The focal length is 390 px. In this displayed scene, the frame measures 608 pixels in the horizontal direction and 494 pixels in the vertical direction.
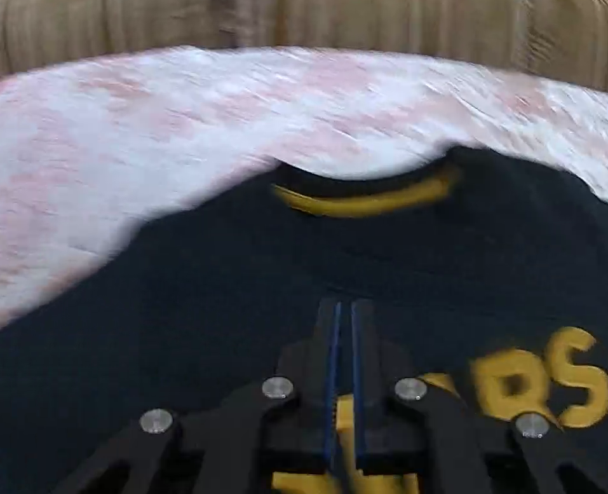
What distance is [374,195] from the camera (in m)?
0.24

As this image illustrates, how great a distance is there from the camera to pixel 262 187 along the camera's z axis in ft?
0.73

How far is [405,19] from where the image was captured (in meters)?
0.52

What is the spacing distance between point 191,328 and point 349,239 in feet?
0.34

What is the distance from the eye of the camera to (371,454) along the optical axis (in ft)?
0.22

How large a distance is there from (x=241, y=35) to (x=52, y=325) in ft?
1.77

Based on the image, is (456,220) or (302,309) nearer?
(302,309)

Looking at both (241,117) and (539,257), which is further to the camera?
(241,117)

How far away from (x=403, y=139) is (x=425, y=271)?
12.5 centimetres

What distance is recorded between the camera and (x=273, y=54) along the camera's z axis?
0.36 metres

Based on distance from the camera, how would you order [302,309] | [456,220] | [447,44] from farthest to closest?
[447,44] → [456,220] → [302,309]

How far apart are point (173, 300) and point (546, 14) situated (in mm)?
757

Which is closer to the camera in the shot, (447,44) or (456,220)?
(456,220)

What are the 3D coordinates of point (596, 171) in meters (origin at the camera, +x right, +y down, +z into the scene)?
(0.268, -0.065, 0.282)

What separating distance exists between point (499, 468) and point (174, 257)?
18.0 cm

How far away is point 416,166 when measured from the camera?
0.801ft

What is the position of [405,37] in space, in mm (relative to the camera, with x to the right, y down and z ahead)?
(151, -324, 529)

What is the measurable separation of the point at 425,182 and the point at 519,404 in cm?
15.0

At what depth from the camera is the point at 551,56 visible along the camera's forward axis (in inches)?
22.23

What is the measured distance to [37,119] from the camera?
30.2 centimetres

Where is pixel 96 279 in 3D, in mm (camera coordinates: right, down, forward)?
(-120, 21, 204)

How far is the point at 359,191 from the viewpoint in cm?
24.1

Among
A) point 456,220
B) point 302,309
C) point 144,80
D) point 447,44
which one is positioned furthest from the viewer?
point 447,44
